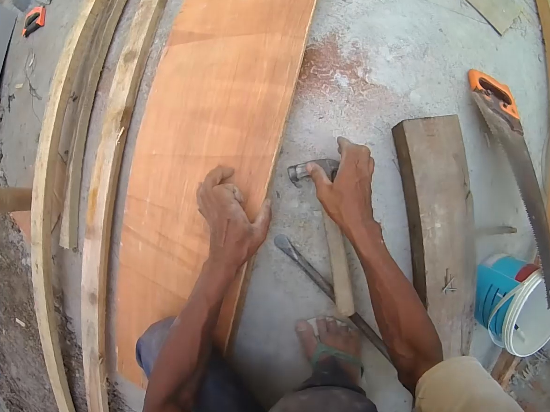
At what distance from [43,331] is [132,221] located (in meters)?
0.46

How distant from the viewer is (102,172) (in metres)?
0.53

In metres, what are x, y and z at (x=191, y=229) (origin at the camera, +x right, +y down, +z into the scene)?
(-0.153, 0.043, 0.512)

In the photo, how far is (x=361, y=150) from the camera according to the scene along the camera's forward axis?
45.4 centimetres

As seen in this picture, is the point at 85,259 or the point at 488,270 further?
the point at 85,259

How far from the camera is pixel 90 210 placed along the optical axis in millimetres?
540

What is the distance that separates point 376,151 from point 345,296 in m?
0.28

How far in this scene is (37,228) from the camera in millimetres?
512

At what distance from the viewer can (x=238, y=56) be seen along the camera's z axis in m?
0.48

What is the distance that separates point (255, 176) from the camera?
0.48 meters

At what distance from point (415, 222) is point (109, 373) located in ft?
2.92

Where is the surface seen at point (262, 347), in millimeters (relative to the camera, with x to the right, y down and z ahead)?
(-26, 308, 572)

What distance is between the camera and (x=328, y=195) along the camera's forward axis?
1.427 feet

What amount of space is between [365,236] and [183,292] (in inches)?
14.15

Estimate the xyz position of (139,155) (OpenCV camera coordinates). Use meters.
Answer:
(-0.277, -0.103, 0.538)

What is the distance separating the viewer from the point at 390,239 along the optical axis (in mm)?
542

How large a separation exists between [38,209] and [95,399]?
53.5 cm

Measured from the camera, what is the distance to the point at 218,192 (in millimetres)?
433

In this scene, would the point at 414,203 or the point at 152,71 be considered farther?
the point at 152,71

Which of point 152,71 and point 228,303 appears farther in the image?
point 152,71

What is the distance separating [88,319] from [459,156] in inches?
33.79
